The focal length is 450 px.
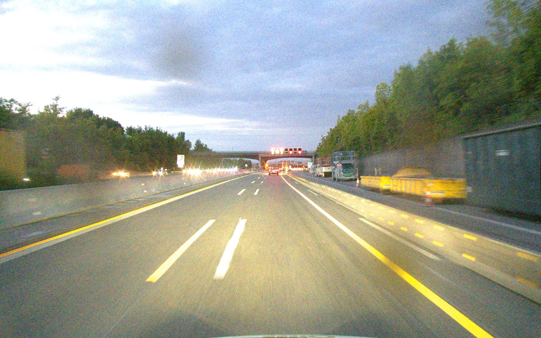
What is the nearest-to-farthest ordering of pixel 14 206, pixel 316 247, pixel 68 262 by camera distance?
pixel 68 262 < pixel 316 247 < pixel 14 206

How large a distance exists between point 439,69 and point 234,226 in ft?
102

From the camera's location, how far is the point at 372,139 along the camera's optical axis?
176ft

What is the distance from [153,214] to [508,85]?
68.5ft

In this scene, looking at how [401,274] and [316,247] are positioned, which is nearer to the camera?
[401,274]

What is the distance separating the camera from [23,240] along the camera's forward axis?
883 cm

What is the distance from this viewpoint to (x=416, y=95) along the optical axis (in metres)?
38.0

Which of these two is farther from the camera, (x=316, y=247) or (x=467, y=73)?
(x=467, y=73)

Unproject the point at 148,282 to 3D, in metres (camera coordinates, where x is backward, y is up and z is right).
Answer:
(-5.90, -1.44, -1.65)

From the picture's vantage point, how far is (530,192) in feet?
41.7

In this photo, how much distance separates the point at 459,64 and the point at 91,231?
2739 cm

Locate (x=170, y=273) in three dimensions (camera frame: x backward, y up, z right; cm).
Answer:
(-649, -145, -149)

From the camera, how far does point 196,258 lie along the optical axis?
7.50 metres

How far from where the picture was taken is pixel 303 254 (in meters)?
7.90

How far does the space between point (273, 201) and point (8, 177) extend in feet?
32.5

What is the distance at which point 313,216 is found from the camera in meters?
14.2

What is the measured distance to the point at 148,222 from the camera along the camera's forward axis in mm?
12278

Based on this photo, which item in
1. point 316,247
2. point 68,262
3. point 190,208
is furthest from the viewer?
point 190,208

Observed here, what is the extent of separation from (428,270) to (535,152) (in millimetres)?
7539

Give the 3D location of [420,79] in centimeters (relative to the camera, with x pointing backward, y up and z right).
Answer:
(-3650, 665, 1167)

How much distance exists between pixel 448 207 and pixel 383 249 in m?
9.43

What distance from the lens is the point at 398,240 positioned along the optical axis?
962cm

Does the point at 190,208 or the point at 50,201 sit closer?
the point at 50,201
